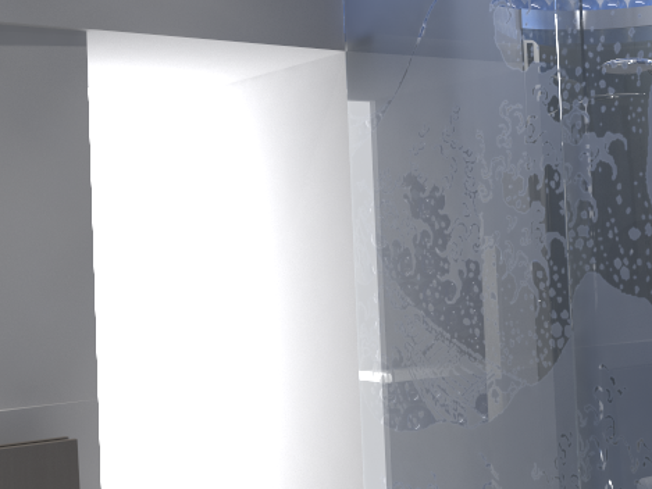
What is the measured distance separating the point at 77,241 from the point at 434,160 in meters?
1.12

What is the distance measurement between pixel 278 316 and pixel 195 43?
116 cm

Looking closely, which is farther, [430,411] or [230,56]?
[230,56]

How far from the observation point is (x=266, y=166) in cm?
469

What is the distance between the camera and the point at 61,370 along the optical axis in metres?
3.62

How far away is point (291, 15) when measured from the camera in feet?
13.5

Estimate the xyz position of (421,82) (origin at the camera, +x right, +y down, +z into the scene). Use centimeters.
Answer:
(30, -51, 387)

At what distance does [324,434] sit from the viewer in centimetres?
441

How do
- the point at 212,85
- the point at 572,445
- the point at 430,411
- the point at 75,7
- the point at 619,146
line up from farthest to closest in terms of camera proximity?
the point at 212,85, the point at 430,411, the point at 75,7, the point at 572,445, the point at 619,146

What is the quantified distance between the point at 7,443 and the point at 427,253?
138 cm

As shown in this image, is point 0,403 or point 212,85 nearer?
point 0,403

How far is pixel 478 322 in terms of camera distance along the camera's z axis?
3.68 meters

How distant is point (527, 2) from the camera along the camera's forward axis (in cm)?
347

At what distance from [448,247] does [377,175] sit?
43cm

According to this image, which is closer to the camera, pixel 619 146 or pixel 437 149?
pixel 619 146

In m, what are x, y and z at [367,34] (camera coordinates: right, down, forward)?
(0.14, -0.70, 4.10)

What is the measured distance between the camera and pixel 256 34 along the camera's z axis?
402 cm

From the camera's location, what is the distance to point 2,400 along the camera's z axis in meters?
3.52

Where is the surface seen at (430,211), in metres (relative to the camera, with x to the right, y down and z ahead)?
(0.33, -0.10, 3.86)

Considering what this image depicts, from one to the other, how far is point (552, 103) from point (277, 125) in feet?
4.79

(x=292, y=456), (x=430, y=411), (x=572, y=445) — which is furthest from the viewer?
(x=292, y=456)

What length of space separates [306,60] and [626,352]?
1.76 m

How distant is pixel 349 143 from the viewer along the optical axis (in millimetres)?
4200
